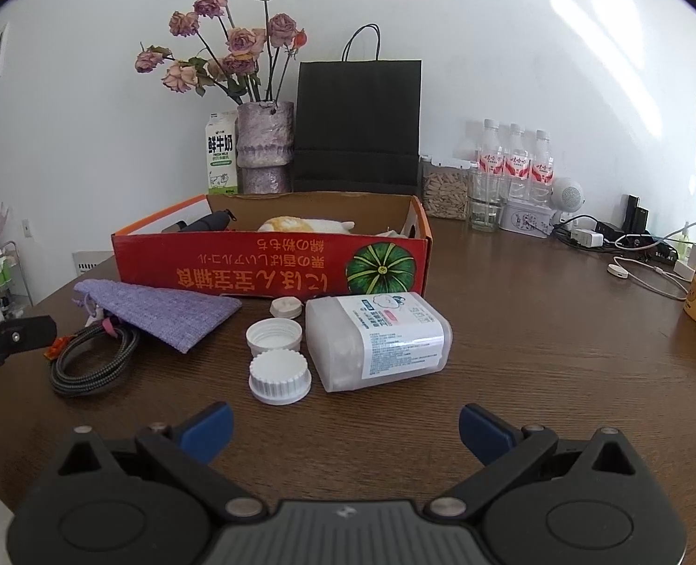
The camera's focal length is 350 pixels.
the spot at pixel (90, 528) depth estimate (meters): 0.035
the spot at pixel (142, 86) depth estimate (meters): 0.763
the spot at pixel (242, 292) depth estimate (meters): 0.318
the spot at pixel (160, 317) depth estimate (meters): 0.248
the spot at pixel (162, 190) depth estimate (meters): 0.886
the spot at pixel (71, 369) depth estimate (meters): 0.215
